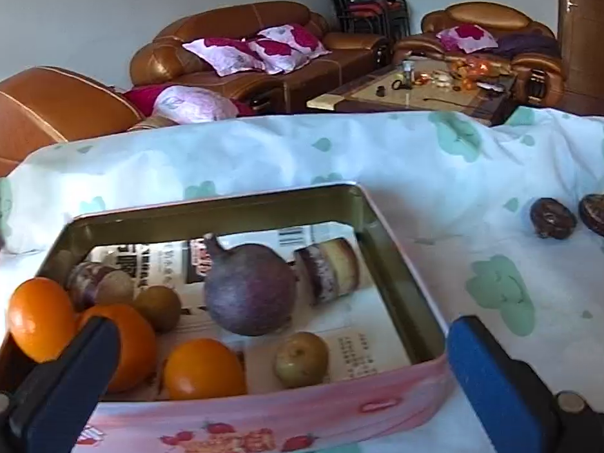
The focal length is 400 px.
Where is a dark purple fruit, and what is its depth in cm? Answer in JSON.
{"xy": [249, 284], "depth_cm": 18.4}
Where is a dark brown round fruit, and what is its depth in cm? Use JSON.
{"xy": [553, 221], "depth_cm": 23.7}
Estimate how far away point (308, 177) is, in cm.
29.1
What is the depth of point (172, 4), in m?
2.572
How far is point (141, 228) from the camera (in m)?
0.258
